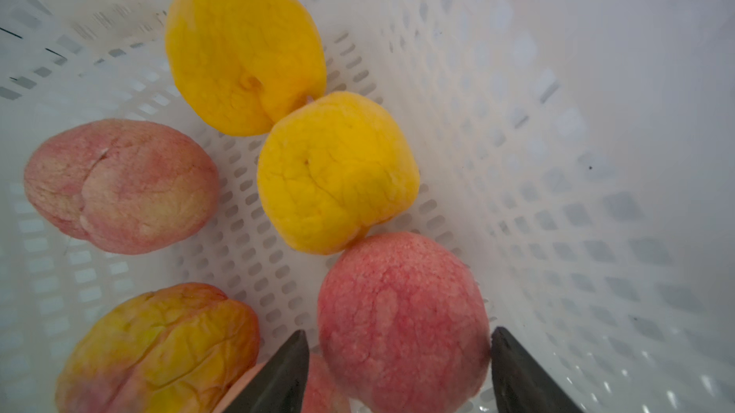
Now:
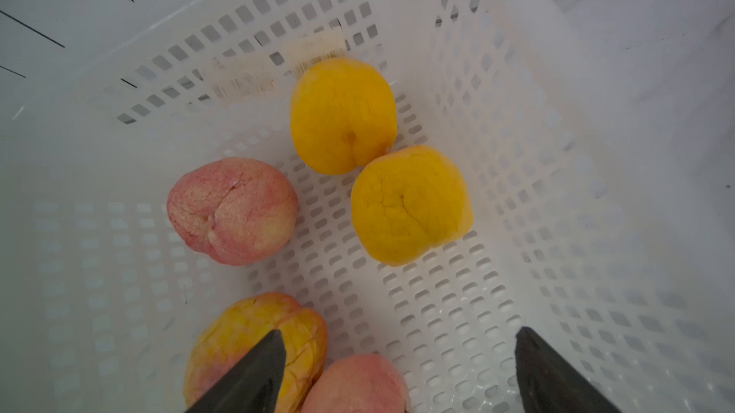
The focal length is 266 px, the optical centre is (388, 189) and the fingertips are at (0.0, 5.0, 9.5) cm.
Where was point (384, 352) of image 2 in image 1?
[322, 349]
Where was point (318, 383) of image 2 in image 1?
[229, 392]
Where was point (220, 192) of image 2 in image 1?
[83, 163]
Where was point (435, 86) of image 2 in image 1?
[381, 18]
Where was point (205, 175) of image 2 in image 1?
[62, 142]
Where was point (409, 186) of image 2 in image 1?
[315, 148]
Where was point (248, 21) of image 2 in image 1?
out of view
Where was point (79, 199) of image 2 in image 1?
out of view
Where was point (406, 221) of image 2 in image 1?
[314, 195]
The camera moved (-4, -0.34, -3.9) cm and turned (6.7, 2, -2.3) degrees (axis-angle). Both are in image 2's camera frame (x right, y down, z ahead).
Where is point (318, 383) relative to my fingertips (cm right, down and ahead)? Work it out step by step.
In image 1: (229, 392)
Lens distortion: small
With the camera's turn undone = (229, 392) rotated by (-6.7, -2, 2.3) degrees = (188, 444)
Parallax in x = 188 - 318 = -130 px
Pixels from centre = 188 - 388 = -200 px
Depth = (focal length · move right - pixels from centre · move ahead) / parallax = (266 · (-4) - (-200) · (-3.9)) / (-130) = (-1064 - 780) / (-130) = -1844 / (-130) = 14.2 cm
Right of the camera ≈ -3.8 cm
Down from the camera ≈ 9.8 cm
Offset = (right, down, depth) - fingertips = (-3.8, 9.8, 14.2) - (0.0, 5.0, 9.5) = (-3.8, 4.8, 4.7) cm
Is that point where the fingertips would close? no
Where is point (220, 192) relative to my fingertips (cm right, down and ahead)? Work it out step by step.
In image 1: (83, 163)
Lens distortion: small
With the camera's turn undone = (83, 163) rotated by (-6.7, -2, 2.3) degrees = (64, 181)
Parallax in x = 64 - 220 = -156 px
Pixels from centre = 64 - 388 = -324 px
Depth = (focal length · move right - pixels from centre · move ahead) / parallax = (266 · (-4) - (-324) · (-3.9)) / (-156) = (-1064 - 1263.6) / (-156) = -2327.6 / (-156) = 14.9 cm
Right of the camera = (x - centre x) · depth / focal length = (220 - 388) · 14.9 / 266 = -9.4 cm
Down from the camera = (y - centre y) · depth / focal length = (192 - 189) · 14.9 / 266 = 0.2 cm
Offset = (right, down, depth) - fingertips = (-9.4, 0.2, 14.9) - (0.0, 5.0, 9.5) = (-9.4, -4.8, 5.4) cm
Is that point where the fingertips would close? no
